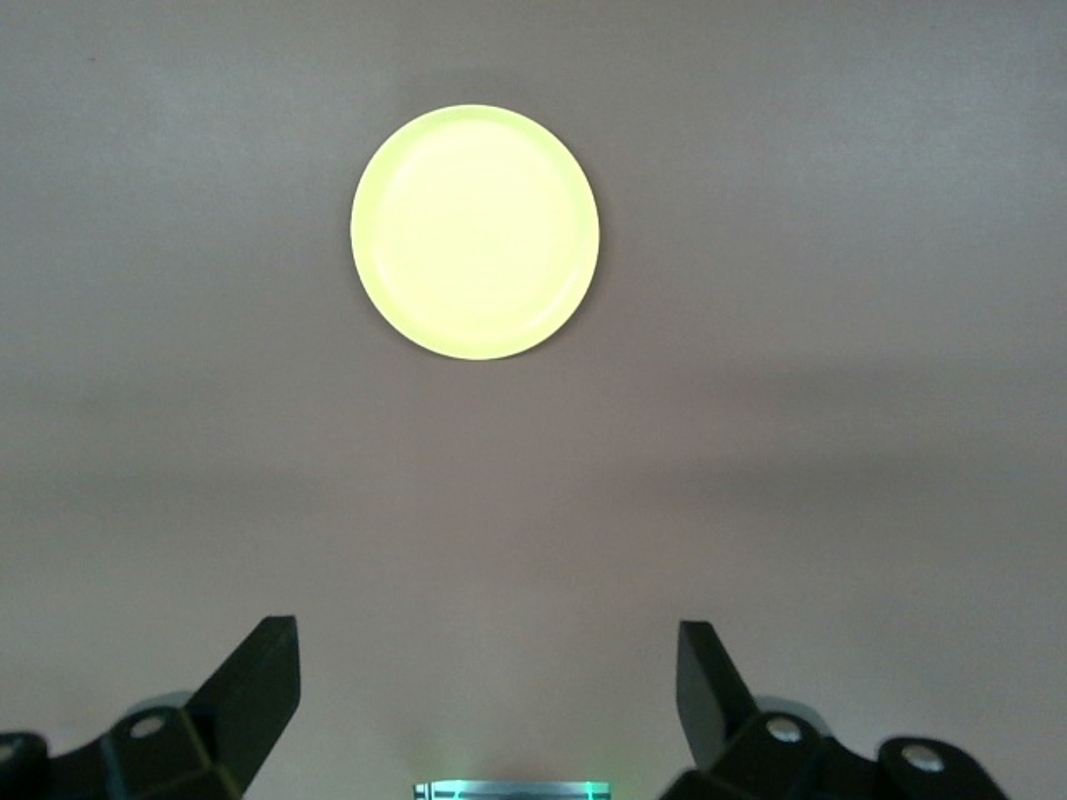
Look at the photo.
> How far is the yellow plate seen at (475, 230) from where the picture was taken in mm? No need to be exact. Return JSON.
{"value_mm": 494}
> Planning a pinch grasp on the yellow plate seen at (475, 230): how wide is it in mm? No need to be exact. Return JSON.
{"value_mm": 187}
